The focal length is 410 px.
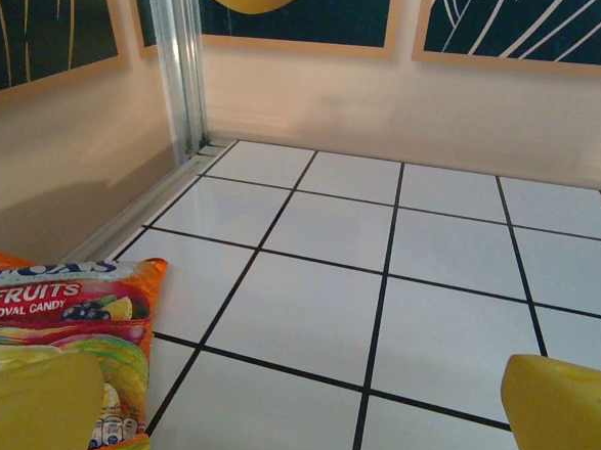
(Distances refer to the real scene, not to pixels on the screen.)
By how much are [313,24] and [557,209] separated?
12.33 inches

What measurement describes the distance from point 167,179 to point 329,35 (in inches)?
9.30

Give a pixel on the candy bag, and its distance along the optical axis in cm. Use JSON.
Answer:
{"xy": [67, 322], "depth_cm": 20.6}

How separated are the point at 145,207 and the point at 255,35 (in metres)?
0.241

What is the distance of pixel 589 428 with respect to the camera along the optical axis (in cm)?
6.9

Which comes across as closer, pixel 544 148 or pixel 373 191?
pixel 373 191

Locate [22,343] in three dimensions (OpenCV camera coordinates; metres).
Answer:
(-0.138, 0.059, 0.196)

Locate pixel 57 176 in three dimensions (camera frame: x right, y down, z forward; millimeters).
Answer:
(-214, -43, 352)

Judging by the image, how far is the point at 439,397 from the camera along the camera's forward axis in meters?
0.216

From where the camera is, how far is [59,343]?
0.197 metres

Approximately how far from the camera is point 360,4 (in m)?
0.422

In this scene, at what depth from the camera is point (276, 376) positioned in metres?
0.223

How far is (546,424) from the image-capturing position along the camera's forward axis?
0.080m

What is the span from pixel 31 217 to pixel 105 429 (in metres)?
0.232

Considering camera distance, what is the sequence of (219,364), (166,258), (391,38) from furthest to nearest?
1. (391,38)
2. (166,258)
3. (219,364)

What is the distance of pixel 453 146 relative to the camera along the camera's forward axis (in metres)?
0.467

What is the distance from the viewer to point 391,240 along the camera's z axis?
334mm

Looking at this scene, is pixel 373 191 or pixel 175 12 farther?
pixel 175 12
